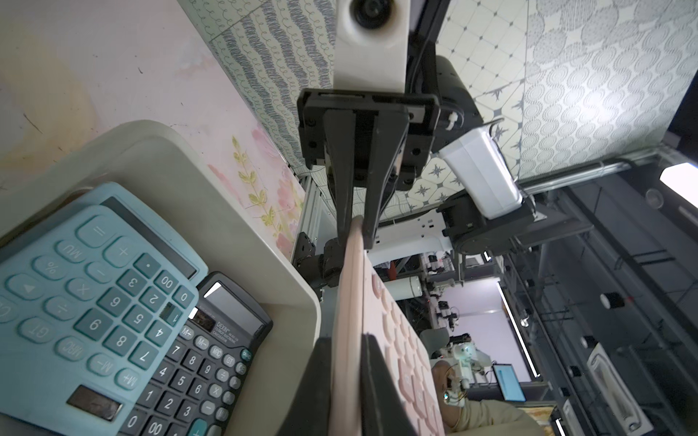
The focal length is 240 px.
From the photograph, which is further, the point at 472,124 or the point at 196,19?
the point at 196,19

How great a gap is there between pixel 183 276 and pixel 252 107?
0.530 metres

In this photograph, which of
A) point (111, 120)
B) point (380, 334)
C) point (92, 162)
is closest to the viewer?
point (380, 334)

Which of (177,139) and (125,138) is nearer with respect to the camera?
(125,138)

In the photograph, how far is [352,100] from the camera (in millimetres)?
166

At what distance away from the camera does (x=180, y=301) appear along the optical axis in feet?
0.752

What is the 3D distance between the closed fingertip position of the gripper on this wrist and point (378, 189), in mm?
82

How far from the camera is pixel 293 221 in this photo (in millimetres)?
623

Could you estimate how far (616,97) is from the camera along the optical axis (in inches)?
23.41

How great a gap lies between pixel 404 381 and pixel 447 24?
2.017 ft

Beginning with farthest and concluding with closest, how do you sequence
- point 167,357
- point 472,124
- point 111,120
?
point 111,120, point 472,124, point 167,357

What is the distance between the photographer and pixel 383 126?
0.505ft

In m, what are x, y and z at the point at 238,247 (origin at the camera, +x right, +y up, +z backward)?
(-0.119, -0.037, -0.275)

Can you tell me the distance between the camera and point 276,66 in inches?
22.88

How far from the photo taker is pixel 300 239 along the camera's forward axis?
62.0cm

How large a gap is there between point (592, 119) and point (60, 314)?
99.4 cm

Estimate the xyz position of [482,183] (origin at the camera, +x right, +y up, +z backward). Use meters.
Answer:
(0.195, 0.038, -0.345)

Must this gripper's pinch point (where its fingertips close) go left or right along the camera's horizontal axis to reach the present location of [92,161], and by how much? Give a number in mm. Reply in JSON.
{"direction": "left", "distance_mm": 152}

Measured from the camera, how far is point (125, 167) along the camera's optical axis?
0.204 m

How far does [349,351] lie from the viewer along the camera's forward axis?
7.9 cm

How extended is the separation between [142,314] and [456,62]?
0.678 m

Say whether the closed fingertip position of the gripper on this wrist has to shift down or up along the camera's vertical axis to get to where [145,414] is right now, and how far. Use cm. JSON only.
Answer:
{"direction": "down", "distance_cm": 10.7}

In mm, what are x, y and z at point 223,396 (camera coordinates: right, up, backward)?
(-131, -187, -265)

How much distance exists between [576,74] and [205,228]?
0.809 metres

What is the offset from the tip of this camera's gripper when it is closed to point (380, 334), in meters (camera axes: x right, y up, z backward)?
(0.018, -0.007, -0.029)

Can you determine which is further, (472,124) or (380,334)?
(472,124)

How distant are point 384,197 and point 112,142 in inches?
7.25
